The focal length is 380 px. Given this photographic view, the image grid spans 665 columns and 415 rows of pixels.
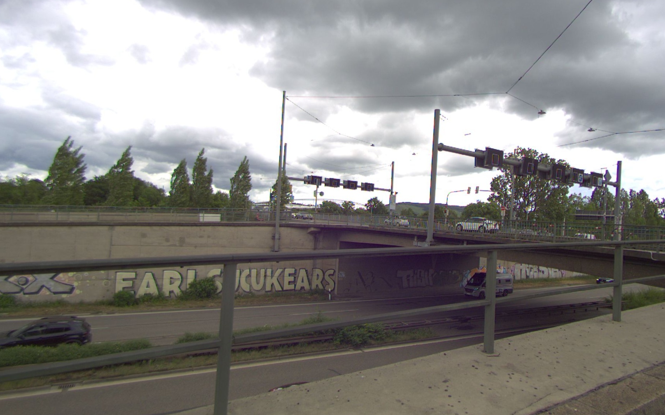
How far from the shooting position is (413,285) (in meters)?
43.3

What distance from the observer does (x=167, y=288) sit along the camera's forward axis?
31.1 meters

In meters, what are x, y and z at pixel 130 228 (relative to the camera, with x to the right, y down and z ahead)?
(-15.56, 1.57, 29.97)

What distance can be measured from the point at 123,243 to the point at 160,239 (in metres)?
2.54

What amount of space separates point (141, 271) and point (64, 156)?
49.6 ft

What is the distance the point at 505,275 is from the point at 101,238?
39.5m

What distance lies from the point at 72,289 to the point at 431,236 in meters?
26.0

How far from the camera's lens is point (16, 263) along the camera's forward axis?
26.6 metres

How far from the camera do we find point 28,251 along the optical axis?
88.5 feet

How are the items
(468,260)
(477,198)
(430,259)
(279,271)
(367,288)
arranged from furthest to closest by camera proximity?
(477,198) → (468,260) → (430,259) → (367,288) → (279,271)

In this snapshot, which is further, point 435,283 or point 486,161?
point 435,283

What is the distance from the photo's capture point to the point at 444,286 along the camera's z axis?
44416mm

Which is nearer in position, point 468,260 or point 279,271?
point 279,271

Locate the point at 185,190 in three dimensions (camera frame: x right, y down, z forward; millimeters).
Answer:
(-18017, -1953, 47445)

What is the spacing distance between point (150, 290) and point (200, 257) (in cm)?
441

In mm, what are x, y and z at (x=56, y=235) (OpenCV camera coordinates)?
(-19571, 1935, 27723)

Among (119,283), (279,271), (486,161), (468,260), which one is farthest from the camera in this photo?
(468,260)

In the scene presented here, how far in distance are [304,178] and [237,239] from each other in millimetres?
23495

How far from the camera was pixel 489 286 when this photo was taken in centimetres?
4080

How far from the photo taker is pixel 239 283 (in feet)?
111

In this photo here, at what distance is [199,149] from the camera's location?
49.1 m

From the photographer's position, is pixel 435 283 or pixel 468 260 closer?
pixel 435 283

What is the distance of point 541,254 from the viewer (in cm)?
1999
